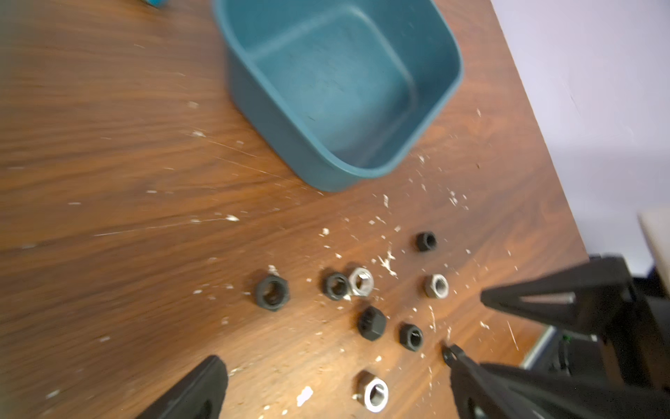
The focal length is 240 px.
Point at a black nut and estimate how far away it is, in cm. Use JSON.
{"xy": [273, 295], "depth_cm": 18.5}
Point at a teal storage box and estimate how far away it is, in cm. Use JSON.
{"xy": [345, 74], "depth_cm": 26.6}
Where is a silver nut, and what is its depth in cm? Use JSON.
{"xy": [361, 281], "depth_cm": 22.3}
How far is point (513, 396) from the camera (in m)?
0.072
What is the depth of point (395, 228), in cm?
25.8
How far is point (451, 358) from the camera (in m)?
0.249
